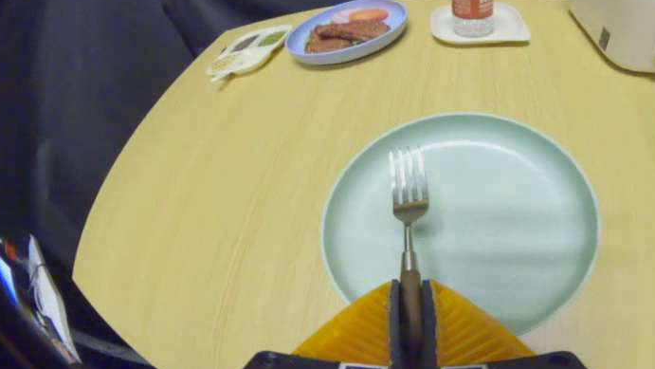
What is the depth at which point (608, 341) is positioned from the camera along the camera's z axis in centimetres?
11.3

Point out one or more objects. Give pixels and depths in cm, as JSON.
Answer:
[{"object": "table", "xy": [229, 184], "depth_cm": 33.9}, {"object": "small sauce tray", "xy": [248, 49], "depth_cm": 52.6}, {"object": "green plate", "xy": [523, 222], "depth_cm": 19.3}]

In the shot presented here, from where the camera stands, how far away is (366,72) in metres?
0.38

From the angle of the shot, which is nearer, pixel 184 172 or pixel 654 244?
pixel 654 244

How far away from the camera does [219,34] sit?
32.49 inches

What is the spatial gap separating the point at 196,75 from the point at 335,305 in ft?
2.02

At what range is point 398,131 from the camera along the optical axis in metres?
0.26

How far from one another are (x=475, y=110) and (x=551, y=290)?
21.8cm

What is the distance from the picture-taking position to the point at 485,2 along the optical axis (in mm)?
289

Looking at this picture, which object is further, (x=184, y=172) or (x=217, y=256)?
(x=184, y=172)

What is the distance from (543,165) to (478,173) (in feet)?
0.19

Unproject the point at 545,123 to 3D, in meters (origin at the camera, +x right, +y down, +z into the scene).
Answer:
(0.210, -0.066, 0.238)

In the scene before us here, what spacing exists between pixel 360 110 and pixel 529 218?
0.23 metres

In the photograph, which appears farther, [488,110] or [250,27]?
[250,27]

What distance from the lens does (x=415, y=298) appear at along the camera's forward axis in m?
0.13

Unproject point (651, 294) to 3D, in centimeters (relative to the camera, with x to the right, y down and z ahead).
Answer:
(22.2, 11.0, 11.1)

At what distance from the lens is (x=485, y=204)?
0.21 metres

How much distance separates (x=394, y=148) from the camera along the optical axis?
26.7 centimetres
